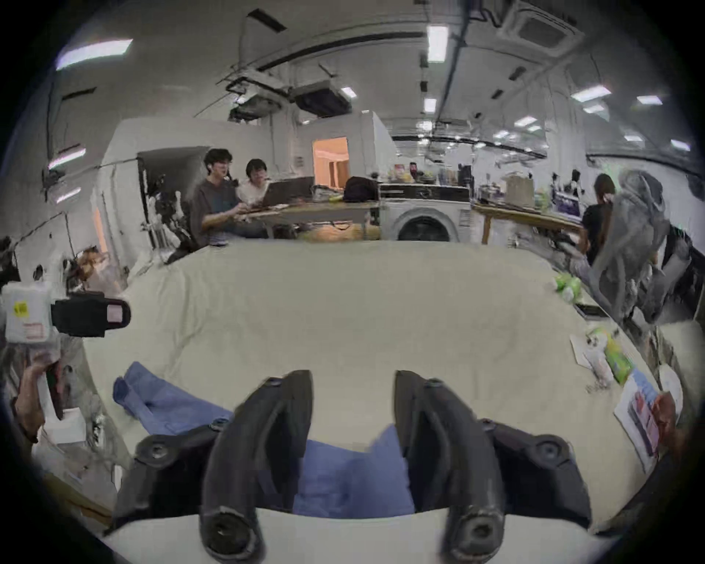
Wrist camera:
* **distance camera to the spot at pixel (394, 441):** 21 centimetres
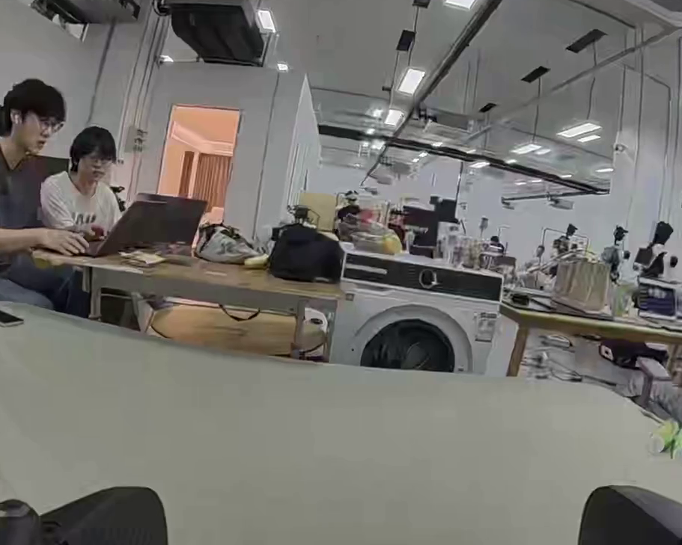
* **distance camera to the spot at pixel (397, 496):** 55 centimetres
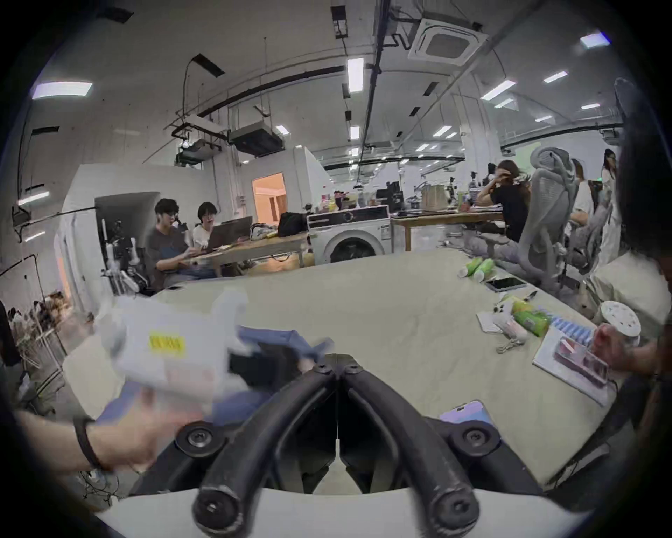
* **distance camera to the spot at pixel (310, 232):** 141 centimetres
